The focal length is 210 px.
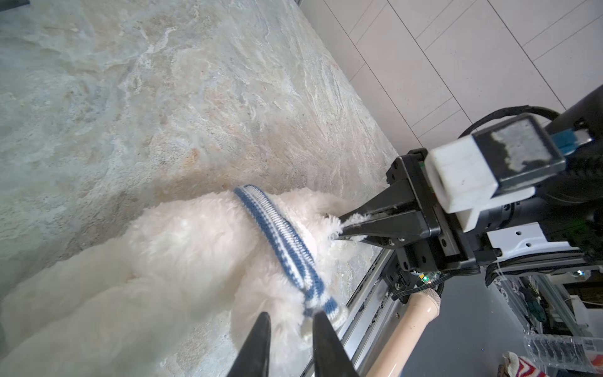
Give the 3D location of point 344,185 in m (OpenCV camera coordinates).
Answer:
(0.115, -0.030, 0.460)

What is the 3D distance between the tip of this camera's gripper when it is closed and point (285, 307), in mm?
41

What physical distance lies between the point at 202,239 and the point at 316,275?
89 millimetres

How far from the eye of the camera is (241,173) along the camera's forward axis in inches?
13.33

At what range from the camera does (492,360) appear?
0.496 metres

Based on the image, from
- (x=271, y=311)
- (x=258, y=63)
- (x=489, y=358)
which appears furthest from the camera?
(x=489, y=358)

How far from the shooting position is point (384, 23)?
59.3 cm

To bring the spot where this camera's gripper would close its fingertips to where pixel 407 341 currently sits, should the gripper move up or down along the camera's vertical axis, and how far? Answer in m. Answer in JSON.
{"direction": "down", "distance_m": 0.161}

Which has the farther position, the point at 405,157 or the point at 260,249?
the point at 405,157

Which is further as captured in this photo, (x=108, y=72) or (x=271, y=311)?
(x=108, y=72)

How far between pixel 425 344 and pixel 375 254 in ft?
0.582

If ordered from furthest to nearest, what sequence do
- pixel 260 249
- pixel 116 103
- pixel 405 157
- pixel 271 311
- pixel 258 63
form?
pixel 258 63 > pixel 116 103 > pixel 405 157 > pixel 260 249 > pixel 271 311

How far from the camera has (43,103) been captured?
24.1cm

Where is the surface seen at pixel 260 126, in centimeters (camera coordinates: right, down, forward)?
(-5.8, -13.0, 39.7)

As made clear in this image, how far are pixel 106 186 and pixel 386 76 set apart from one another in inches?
28.52

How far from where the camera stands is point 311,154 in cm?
44.1

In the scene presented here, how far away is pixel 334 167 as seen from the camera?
1.524 feet

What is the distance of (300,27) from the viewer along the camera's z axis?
0.619 m

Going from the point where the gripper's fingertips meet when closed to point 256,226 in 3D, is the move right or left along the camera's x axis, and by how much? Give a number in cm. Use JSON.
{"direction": "left", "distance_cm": 2.8}

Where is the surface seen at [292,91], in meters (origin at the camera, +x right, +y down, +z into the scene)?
(0.003, -0.235, 0.487)

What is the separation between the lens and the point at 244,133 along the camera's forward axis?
371 millimetres

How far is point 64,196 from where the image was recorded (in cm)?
22.0

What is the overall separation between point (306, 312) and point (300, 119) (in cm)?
40.2

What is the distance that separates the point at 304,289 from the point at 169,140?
274mm

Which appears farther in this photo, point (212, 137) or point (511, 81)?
point (511, 81)

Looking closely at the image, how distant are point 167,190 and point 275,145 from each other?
0.658 feet

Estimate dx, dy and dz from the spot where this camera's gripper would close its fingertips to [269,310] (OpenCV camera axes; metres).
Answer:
(-0.013, 0.013, 0.036)
